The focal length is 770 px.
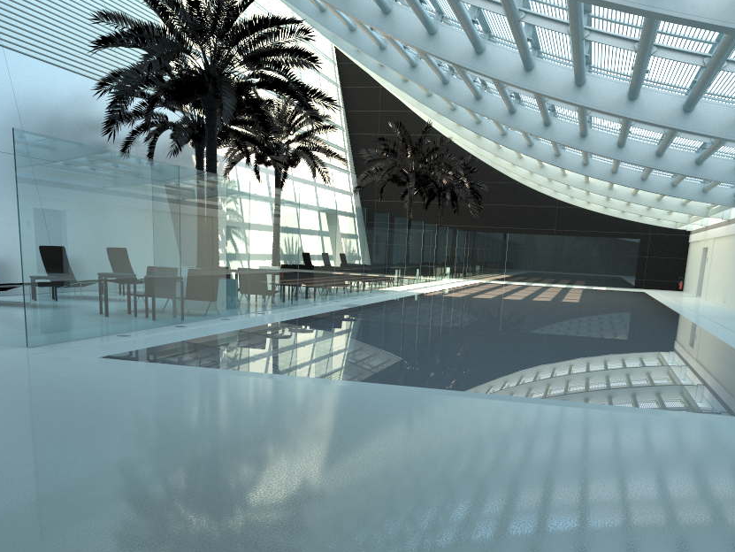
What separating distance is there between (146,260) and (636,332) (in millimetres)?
10425

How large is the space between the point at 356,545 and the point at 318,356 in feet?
23.6

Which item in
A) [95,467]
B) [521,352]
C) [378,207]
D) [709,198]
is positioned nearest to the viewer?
[95,467]

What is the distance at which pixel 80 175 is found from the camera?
11157 mm

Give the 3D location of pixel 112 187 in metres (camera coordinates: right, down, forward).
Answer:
(-3.71, -1.23, 11.89)

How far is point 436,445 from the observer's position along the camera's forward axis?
5816mm

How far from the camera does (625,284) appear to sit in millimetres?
42608

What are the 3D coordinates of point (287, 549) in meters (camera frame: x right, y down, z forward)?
(-0.39, 1.32, 3.59)

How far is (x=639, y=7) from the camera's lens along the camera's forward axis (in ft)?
28.0

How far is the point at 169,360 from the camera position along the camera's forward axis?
32.2 ft

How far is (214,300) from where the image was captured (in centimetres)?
1502

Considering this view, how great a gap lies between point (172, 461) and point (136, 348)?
5943mm

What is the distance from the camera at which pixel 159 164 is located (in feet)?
43.1

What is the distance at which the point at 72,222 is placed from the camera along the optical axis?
1097 centimetres

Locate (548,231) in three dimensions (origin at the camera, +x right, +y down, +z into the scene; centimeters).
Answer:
(1027, -245, 4500)

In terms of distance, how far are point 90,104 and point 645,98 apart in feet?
50.5

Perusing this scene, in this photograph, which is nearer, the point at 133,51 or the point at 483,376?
the point at 483,376

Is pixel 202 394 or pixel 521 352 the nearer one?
pixel 202 394

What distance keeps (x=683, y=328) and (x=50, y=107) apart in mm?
16835

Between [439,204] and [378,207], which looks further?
[378,207]

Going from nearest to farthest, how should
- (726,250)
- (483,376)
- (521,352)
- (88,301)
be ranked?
(483,376)
(88,301)
(521,352)
(726,250)

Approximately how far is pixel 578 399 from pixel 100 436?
5.07 metres

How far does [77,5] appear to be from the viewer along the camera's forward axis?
77.5ft
